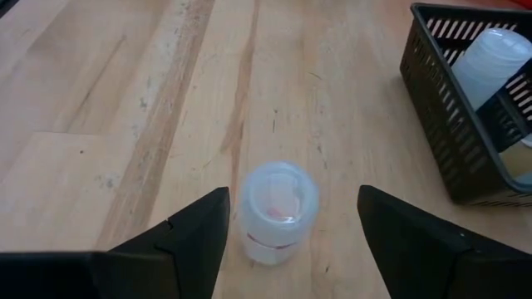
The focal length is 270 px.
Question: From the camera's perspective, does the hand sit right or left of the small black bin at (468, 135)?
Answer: Left

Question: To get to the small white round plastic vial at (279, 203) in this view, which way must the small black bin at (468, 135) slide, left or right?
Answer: Left

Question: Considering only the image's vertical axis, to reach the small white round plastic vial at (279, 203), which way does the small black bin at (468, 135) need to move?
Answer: Down

